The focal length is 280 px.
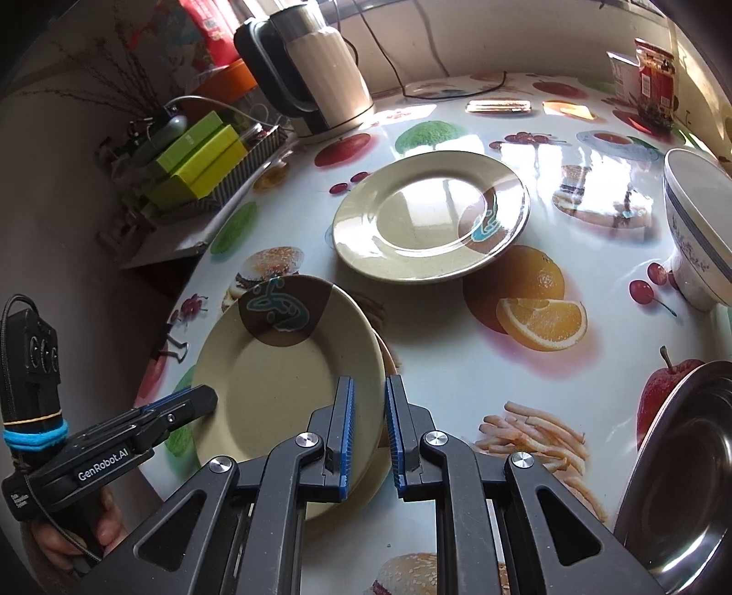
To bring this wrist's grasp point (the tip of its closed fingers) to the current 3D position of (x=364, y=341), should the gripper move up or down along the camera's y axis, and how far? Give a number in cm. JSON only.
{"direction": "up", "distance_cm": 2.2}

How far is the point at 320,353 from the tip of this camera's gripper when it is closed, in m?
0.037

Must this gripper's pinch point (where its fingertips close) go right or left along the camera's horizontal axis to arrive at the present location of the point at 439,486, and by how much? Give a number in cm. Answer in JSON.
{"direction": "right", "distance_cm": 2.0}

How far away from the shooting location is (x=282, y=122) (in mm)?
537

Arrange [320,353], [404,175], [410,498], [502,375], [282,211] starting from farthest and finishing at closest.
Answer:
1. [282,211]
2. [404,175]
3. [320,353]
4. [502,375]
5. [410,498]

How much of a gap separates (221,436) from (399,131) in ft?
1.229

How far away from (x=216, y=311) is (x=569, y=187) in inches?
13.57

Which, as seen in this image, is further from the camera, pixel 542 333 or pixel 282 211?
pixel 282 211

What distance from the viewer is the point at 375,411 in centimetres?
11.5

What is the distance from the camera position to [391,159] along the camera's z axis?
0.895 ft

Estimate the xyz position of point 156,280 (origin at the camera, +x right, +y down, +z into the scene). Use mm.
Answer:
(-773, -112, 828)

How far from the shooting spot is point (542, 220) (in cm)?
16.4

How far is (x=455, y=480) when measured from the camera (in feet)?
0.197

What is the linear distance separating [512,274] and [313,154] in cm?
33.7

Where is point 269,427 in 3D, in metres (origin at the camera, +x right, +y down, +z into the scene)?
(-0.055, 0.067, 0.145)

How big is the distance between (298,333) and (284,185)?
262 millimetres

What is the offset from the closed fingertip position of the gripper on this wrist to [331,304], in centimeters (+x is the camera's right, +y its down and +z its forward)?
(-2.0, -4.0, 2.3)

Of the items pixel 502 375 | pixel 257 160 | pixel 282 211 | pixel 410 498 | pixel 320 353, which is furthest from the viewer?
pixel 257 160

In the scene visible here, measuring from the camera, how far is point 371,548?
0.348 feet

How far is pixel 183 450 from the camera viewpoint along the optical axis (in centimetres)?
18.4

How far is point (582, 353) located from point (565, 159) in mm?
191

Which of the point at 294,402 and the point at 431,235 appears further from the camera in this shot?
the point at 431,235

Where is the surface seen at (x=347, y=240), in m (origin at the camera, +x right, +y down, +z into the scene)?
(-0.013, -0.051, 0.201)

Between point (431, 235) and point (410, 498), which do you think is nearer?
point (410, 498)

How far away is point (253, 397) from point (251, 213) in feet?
0.868

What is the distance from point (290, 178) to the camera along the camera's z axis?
1.128ft

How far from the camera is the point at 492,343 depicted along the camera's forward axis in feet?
0.461
